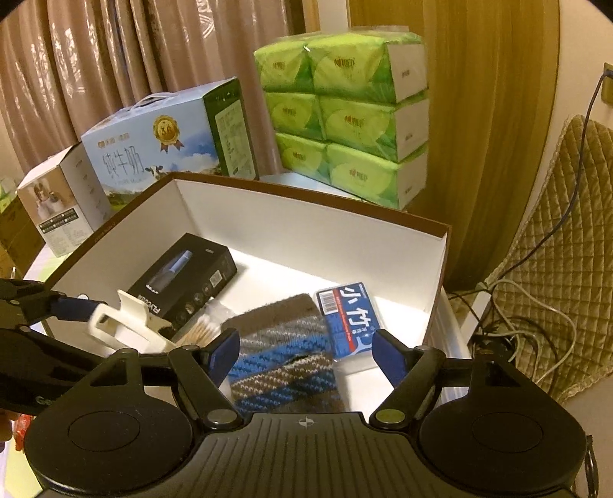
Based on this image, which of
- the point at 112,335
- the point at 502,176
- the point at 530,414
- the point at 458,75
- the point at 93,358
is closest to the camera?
the point at 530,414

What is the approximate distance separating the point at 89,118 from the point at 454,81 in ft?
5.066

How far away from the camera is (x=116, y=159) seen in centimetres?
37.8

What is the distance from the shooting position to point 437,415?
0.054 m

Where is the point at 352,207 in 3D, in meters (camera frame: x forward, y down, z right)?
(0.240, -0.049, 0.040)

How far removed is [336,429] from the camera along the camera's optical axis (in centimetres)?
5.4

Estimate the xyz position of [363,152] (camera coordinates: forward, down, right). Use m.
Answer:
(0.375, -0.159, 0.081)

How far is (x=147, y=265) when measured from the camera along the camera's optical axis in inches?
13.54

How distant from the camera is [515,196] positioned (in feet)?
1.945

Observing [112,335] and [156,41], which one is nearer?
[112,335]

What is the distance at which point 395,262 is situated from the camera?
25.5 cm

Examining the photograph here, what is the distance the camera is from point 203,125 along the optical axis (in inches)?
12.89

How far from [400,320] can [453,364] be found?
0.209 metres

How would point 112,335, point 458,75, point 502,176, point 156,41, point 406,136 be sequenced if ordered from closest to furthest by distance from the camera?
point 112,335 → point 406,136 → point 458,75 → point 502,176 → point 156,41

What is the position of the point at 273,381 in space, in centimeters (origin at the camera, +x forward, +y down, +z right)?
(21.2, 9.1, -2.5)

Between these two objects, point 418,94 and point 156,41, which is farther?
point 156,41

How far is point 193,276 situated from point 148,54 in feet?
4.021

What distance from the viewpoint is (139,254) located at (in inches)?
12.87

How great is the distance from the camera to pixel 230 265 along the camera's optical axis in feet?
1.109

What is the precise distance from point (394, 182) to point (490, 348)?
17.93 inches

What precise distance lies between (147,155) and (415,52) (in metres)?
0.400

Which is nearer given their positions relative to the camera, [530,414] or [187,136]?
[530,414]

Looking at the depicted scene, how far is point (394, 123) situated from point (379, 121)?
0.022m
